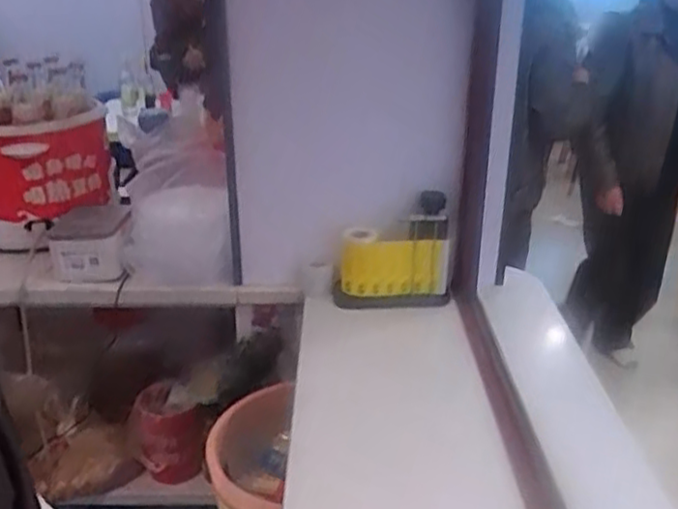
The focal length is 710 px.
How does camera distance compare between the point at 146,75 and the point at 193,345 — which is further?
the point at 146,75

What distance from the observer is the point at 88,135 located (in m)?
1.034

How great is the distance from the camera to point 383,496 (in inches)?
28.28

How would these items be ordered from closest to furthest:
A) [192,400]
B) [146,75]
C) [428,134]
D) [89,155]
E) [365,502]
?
[365,502] < [428,134] < [89,155] < [192,400] < [146,75]

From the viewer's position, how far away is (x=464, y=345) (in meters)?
0.901

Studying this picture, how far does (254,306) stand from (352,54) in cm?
40.9

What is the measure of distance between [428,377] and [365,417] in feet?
0.315

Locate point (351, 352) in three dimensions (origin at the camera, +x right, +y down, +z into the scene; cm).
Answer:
(1.6, 12.2, 88.1)

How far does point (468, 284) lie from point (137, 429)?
2.001 feet

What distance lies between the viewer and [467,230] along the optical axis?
1.022m

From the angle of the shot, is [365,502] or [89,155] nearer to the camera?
[365,502]

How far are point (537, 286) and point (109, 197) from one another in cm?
66.4

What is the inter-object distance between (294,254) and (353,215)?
103mm

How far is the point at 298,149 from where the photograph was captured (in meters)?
1.135

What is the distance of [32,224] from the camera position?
1.015m

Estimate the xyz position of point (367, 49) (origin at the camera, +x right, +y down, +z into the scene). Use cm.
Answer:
(4.1, -29.9, 103.4)

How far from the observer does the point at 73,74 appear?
3.295ft

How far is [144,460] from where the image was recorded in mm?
1211

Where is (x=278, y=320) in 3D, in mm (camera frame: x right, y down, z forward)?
(-91, 99, 1060)

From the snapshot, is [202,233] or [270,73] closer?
[202,233]

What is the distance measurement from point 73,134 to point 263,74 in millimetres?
380

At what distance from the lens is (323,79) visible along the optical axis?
1.128 m

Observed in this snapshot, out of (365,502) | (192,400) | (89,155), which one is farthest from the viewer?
(192,400)
